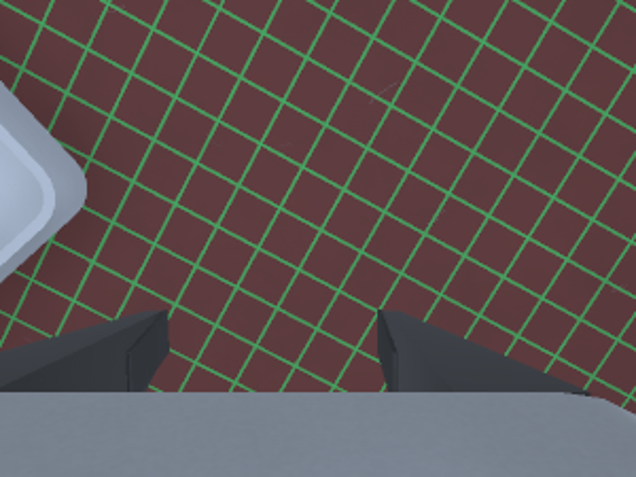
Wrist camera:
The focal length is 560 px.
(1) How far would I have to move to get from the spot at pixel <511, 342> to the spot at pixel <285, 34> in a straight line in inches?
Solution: 9.4 inches
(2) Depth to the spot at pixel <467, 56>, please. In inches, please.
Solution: 12.9 inches
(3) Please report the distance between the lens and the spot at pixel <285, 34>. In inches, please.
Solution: 12.7 inches
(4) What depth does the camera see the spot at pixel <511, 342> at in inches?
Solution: 14.4 inches
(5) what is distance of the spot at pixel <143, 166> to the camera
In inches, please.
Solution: 13.3 inches
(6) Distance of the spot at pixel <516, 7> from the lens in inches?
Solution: 12.6 inches
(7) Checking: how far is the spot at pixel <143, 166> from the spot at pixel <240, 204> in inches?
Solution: 2.5 inches
